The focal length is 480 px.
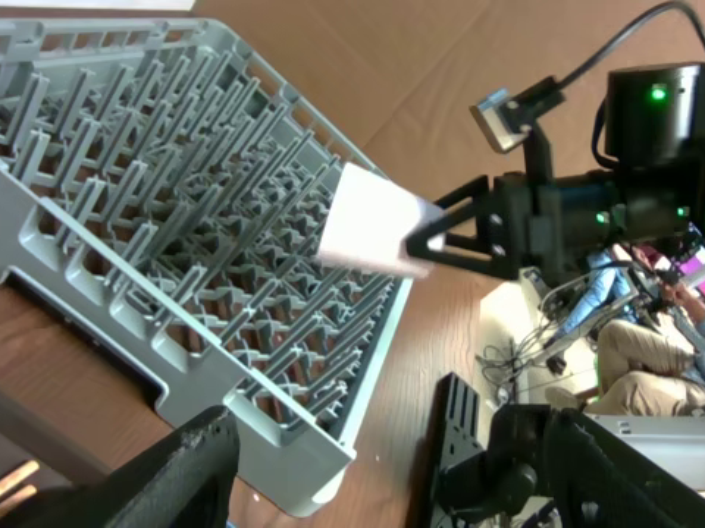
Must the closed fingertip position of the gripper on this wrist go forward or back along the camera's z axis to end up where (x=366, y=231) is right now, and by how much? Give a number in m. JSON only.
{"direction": "forward", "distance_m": 0.241}

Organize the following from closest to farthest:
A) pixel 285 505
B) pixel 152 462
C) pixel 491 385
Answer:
pixel 152 462 < pixel 285 505 < pixel 491 385

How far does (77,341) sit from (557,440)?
413mm

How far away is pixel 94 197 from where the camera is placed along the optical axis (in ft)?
1.353

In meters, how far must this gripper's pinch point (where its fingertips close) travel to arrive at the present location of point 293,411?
0.294

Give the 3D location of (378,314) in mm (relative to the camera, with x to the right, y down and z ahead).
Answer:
(37, 71, 671)

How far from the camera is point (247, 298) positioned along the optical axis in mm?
526

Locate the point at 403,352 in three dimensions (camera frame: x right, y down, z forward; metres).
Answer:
(0.074, 0.128, 0.687)

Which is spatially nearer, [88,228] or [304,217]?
[88,228]

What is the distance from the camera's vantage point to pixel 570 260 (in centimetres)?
32.9

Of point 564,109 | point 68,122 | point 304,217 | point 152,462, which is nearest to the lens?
point 152,462

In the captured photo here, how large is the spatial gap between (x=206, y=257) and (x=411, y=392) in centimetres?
31.8

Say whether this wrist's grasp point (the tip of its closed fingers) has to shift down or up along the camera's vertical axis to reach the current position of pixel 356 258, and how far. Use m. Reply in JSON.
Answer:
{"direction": "up", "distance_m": 0.037}

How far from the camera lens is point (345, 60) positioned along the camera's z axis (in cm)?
88.5

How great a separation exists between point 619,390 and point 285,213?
1.727 m

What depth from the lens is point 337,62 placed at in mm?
890

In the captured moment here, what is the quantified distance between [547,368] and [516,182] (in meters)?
3.192

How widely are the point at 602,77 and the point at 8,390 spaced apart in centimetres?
90.2

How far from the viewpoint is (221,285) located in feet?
1.728

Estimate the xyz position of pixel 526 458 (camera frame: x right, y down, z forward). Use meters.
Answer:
(0.170, 0.190, 0.450)

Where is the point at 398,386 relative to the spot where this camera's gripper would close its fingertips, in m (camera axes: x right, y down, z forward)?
(0.055, 0.129, 0.536)

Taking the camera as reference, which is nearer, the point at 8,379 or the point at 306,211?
the point at 8,379

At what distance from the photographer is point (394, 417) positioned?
23.20 inches

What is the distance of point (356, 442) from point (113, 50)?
1.670 feet

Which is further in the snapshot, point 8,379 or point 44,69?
point 44,69

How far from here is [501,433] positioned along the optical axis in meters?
0.473

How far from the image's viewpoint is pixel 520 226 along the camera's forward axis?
0.307 meters
